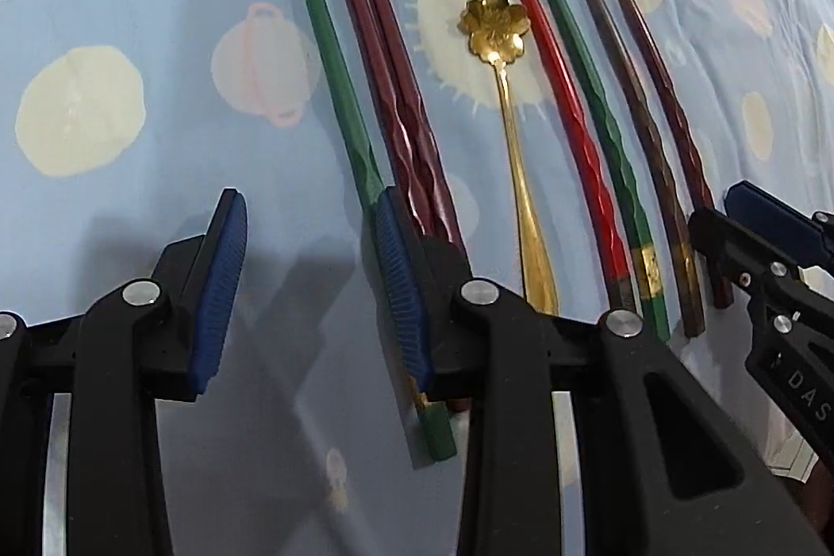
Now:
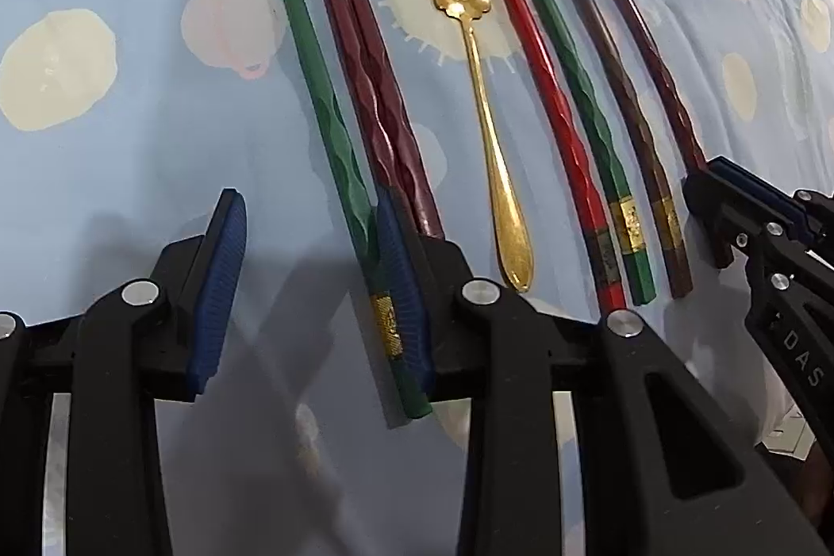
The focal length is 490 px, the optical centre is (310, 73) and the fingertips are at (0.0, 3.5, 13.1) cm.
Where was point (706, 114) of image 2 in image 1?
[725, 156]
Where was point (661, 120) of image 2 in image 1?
[682, 163]
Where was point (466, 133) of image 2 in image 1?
[498, 184]
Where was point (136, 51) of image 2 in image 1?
[161, 92]
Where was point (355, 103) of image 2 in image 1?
[390, 155]
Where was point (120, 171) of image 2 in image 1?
[148, 220]
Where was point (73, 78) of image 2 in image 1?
[96, 120]
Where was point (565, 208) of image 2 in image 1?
[590, 259]
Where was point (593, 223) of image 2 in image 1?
[615, 272]
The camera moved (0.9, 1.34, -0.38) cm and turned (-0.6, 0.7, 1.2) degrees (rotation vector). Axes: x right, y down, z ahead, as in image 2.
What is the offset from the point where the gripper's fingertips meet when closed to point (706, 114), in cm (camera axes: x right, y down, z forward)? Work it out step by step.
Match in image 1: (725, 156)
Lens distortion: too large to triangulate
Estimated depth ≈ 16.3 cm
Right of the camera ≈ 17.5 cm
Down from the camera ≈ 1.8 cm
Offset = (right, down, depth) - fingertips = (17.5, 1.8, 16.3) - (0.0, 3.5, 13.1) = (17.5, -1.7, 3.2) cm
If I closed now, would that point be between the fingertips? no
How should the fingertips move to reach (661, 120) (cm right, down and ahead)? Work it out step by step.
Match in image 1: (682, 163)
Lens distortion: too large to triangulate
Estimated depth ≈ 16.0 cm
Right of the camera ≈ 14.2 cm
Down from the camera ≈ 1.9 cm
Offset = (right, down, depth) - fingertips = (14.2, 1.9, 16.0) - (0.0, 3.5, 13.1) = (14.2, -1.6, 2.9) cm
If I closed now, would that point be between the fingertips? no
